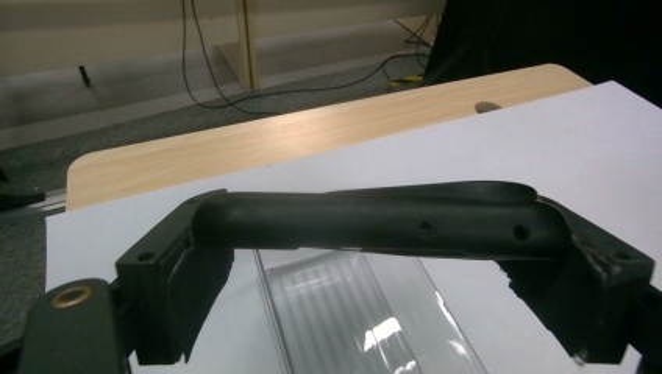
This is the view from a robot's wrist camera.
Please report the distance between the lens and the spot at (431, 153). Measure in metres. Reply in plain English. The z-distance from the camera to the spot at (431, 153) is 0.401 m.
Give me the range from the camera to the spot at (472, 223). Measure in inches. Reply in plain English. The camera is separated from the spot at (472, 223) by 2.8 in.
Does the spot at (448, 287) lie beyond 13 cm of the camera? yep
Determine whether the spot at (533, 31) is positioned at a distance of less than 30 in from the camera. nope
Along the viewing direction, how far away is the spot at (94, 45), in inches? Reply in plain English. The camera sees the spot at (94, 45) at a depth of 45.5 in.
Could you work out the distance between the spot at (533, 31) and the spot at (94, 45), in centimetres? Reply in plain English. Taking depth into account, the spot at (533, 31) and the spot at (94, 45) are 156.7 cm apart.
